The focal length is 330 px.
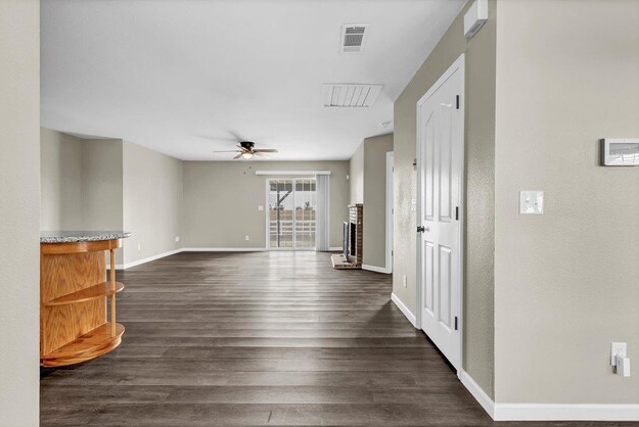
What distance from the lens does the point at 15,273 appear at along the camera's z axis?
3.83 ft

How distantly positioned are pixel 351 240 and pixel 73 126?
5.28 metres

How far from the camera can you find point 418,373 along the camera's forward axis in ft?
7.57

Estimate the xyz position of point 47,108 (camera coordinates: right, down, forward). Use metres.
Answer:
(-3.53, -1.36, 4.23)

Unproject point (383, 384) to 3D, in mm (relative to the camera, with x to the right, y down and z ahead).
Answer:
(424, 1129, 2158)

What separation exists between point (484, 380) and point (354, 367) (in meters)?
0.87

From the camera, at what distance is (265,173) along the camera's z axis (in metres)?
8.80

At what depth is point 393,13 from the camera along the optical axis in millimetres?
2263

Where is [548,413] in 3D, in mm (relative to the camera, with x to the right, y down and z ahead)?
(1247, 1089, 1791)

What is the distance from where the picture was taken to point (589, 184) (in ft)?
5.84

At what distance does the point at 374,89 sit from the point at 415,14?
4.44ft

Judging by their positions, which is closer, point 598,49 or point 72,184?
point 598,49

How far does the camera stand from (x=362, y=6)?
2183 millimetres

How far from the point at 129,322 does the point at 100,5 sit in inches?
110

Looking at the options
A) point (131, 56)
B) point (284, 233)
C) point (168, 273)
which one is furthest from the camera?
point (284, 233)

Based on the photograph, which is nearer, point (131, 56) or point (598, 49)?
point (598, 49)

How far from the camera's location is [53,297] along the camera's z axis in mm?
2431

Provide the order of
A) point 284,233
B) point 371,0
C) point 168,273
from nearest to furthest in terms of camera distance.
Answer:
point 371,0
point 168,273
point 284,233

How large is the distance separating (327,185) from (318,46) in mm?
6189

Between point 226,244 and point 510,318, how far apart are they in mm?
7978

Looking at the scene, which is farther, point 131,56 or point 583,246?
point 131,56

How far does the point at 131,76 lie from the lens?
10.7 ft

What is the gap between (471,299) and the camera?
81.3 inches
